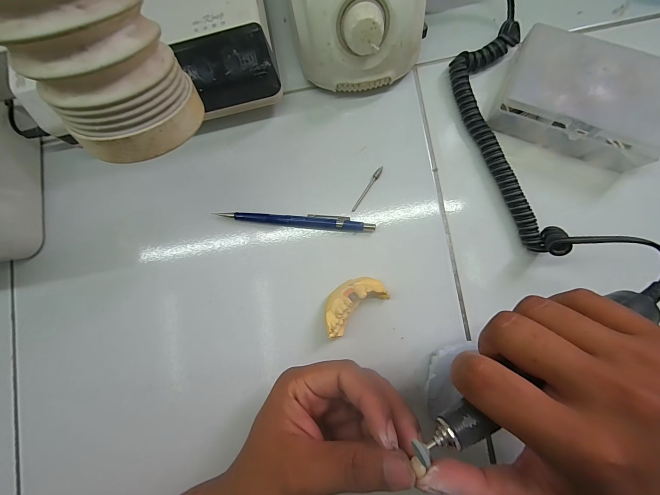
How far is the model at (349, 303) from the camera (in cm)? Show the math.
Opposite edges: (326, 330), (383, 284)
True span parallel to the image plane: about 5.9 cm
Span in pixels = sqrt((383 - 326)^2 + (330 - 284)^2) = 73 px
Focal length: about 280 px
Distance from the camera = focal length * true span / span in pixels = 280 * 5.9 / 73 = 22.6 cm
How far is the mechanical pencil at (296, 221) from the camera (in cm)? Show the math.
Opposite edges: (216, 214), (376, 226)
True span parallel to the image plane: about 13.9 cm
Span in pixels = sqrt((376 - 216)^2 + (226 - 214)^2) = 160 px
Distance from the camera = focal length * true span / span in pixels = 280 * 13.9 / 160 = 24.3 cm
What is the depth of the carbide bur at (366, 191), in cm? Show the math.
Opposite edges: (383, 166), (351, 210)
True span parallel to the image plane: about 4.7 cm
Span in pixels = sqrt((383 - 351)^2 + (210 - 166)^2) = 54 px
Distance from the camera = focal length * true span / span in pixels = 280 * 4.7 / 54 = 24.4 cm
